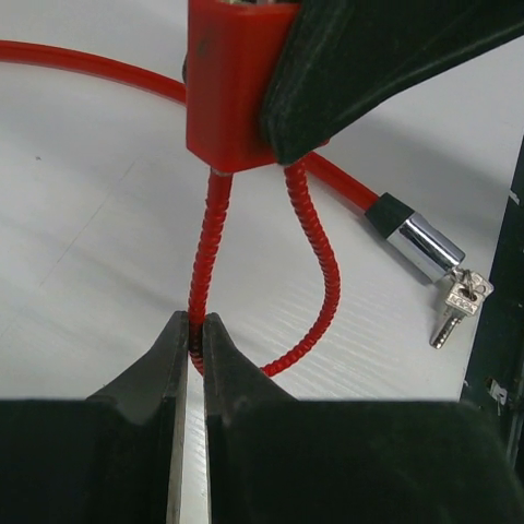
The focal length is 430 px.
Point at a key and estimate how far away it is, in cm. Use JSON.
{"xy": [471, 288], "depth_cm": 24.4}
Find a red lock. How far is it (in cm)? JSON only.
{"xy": [236, 38], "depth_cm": 6.9}
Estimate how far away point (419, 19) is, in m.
0.077
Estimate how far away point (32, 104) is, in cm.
29.4
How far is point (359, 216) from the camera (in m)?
0.280
